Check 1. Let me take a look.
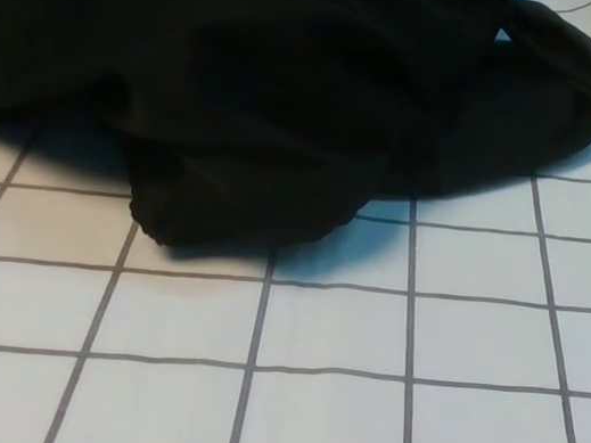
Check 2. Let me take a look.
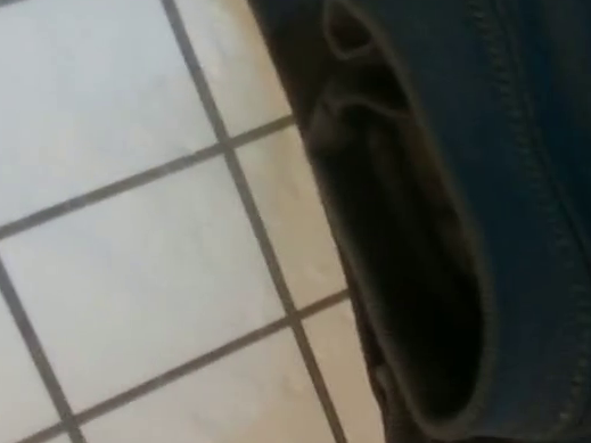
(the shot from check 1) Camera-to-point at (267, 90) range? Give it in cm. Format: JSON {"value_cm": 33.9}
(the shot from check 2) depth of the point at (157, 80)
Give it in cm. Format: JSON {"value_cm": 20.7}
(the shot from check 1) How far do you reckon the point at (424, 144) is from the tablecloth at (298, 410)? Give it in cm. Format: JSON {"value_cm": 12.3}
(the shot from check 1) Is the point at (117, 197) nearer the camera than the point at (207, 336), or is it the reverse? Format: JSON {"value": "point at (207, 336)"}
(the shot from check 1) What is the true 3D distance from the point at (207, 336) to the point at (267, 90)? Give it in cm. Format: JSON {"value_cm": 8.1}
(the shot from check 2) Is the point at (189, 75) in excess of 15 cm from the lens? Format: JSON {"value": true}
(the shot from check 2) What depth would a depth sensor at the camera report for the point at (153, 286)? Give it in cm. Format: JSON {"value_cm": 21.2}
